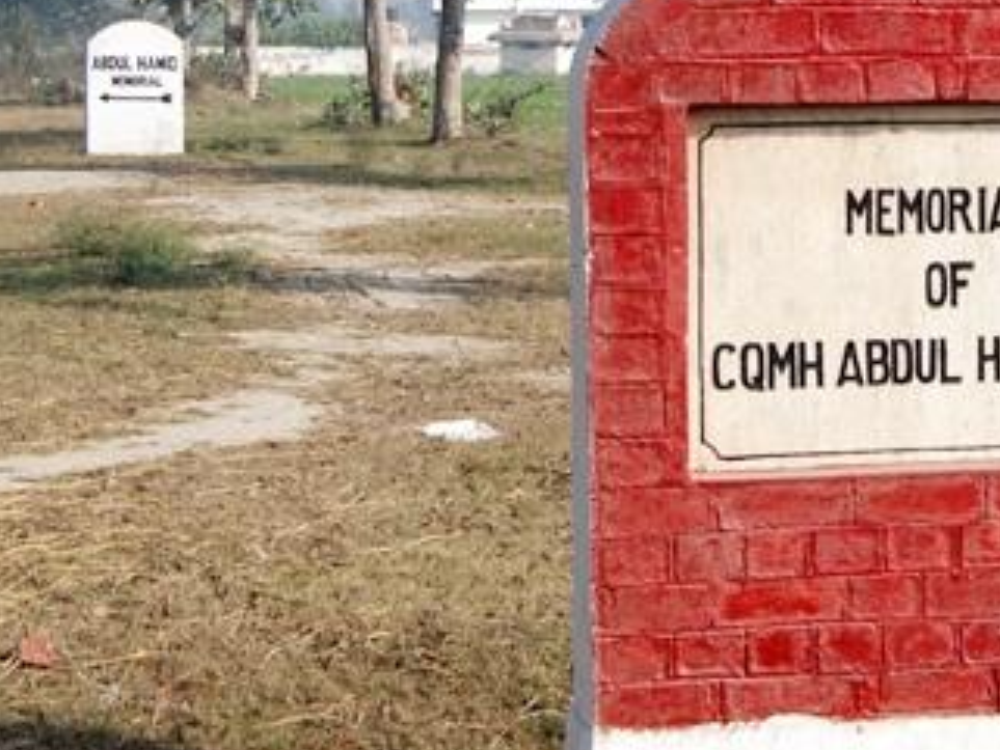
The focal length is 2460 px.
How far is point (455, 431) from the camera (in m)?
10.73
